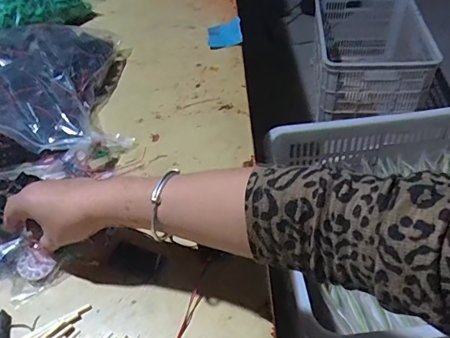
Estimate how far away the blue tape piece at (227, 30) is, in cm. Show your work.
Opposite edges: (207, 32), (241, 32)
Real span ~ 6.8 cm
Span in the image = 241 - 207 = 34 px
Focal length ~ 430 px
Depth = focal length * real span / span in the image = 430 * 6.8 / 34 = 86.0 cm
